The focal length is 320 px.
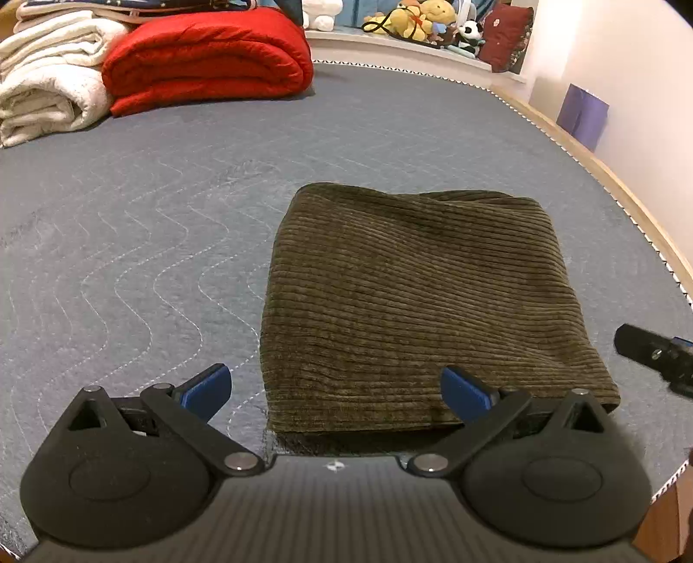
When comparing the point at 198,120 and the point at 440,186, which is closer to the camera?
the point at 440,186

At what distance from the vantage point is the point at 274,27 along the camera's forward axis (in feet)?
1.98

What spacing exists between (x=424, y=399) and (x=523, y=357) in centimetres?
10.7

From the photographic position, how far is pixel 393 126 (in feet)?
2.18

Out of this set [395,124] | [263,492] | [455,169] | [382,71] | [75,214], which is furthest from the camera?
[382,71]

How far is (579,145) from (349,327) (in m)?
1.10

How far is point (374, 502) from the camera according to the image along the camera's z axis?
0.05 m

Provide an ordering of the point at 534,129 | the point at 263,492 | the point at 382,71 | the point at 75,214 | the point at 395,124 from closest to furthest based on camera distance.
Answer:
the point at 263,492 → the point at 75,214 → the point at 395,124 → the point at 534,129 → the point at 382,71

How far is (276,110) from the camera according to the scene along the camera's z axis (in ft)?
2.20

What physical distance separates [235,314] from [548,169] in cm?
80.0

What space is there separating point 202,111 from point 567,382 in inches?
34.23

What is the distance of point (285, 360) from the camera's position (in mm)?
208

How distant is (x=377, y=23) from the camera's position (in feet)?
3.81

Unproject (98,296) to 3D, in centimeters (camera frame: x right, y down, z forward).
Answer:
(-28.6, 1.6, 29.9)

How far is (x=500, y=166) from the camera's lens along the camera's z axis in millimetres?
604

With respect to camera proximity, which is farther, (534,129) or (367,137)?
(534,129)

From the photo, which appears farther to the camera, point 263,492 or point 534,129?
point 534,129

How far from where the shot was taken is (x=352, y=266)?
0.849ft

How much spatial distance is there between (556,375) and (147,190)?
587mm

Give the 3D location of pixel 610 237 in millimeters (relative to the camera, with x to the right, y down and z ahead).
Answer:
(577, -98, 503)

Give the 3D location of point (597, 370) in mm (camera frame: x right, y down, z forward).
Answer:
(246, 84, 226)

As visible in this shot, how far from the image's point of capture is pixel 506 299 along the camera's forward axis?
11.10 inches

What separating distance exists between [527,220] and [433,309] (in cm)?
16.5
